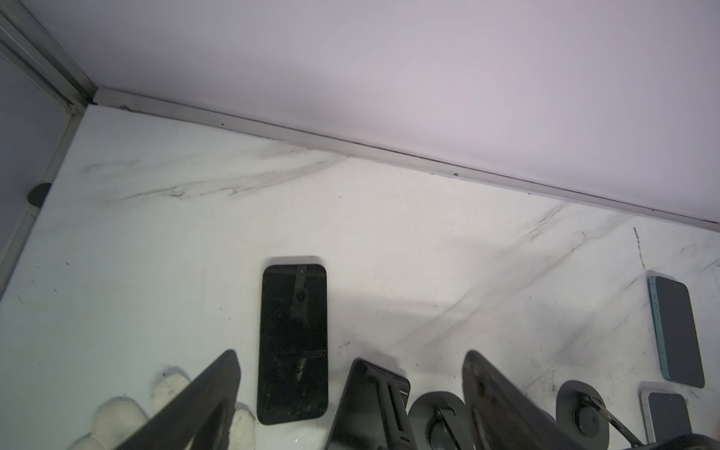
| width of the flat phone @ column 293, row 344 in scene | 0.072 m |
| camera range to the flat phone @ column 293, row 344 | 0.273 m |
